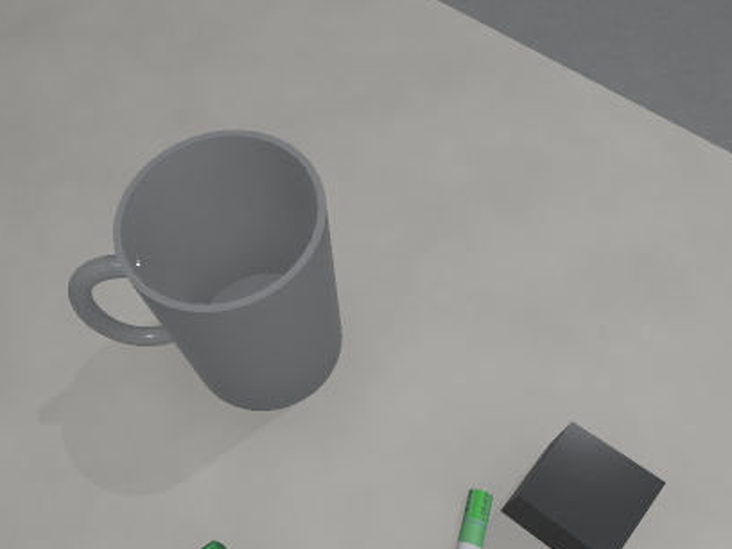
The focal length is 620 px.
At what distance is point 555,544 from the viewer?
266 mm

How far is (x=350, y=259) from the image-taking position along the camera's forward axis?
35.1 centimetres

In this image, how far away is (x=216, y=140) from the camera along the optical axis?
0.25m

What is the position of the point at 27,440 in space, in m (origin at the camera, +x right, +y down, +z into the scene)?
(-0.179, 0.088, 0.299)

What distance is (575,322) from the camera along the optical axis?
33.0 cm

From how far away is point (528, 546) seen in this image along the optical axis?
276 mm

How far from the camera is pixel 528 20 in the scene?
139.9 centimetres

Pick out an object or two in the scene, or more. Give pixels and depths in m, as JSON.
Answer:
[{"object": "mug", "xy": [225, 250], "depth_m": 0.313}, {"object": "battery", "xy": [470, 542], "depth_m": 0.267}]

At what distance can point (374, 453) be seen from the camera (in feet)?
0.97

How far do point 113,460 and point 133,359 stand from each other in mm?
56

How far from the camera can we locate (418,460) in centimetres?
29.5

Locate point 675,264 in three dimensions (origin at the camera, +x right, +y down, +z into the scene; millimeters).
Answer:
(153, -3, 345)

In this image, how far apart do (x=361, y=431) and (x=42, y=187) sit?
10.26 inches
